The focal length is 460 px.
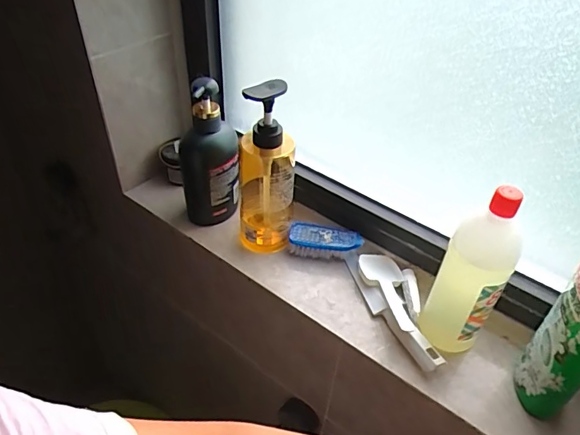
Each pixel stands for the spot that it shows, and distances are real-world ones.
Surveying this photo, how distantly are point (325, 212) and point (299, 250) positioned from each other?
0.224 feet

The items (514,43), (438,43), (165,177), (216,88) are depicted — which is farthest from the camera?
(165,177)

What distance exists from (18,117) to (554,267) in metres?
0.796

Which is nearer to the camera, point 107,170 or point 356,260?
point 356,260

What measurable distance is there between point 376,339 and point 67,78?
518mm

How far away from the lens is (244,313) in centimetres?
64.9

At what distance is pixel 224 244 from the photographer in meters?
0.619

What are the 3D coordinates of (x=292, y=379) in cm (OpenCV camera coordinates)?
(0.4, 22.7, 65.0)

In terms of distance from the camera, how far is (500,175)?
0.473 m

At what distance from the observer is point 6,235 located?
86.4 centimetres

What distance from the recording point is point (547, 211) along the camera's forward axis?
46.3 centimetres

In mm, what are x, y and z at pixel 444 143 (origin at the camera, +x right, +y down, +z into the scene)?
(168, -80, 505)

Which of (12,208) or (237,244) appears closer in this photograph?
(237,244)

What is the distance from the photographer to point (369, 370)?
1.700 ft

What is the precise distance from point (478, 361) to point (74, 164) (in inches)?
25.61

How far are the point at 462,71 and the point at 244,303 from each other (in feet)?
1.292

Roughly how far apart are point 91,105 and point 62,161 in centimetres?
17.4

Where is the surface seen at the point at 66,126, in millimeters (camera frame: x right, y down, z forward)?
(-339, -138, 705)

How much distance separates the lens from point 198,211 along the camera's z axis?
24.95 inches

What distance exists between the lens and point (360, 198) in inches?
23.40

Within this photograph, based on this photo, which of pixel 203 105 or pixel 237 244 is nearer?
pixel 203 105

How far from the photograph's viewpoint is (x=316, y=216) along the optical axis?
2.079 feet

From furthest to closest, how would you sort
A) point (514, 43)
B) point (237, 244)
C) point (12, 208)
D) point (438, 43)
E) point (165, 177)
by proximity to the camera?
point (12, 208), point (165, 177), point (237, 244), point (438, 43), point (514, 43)
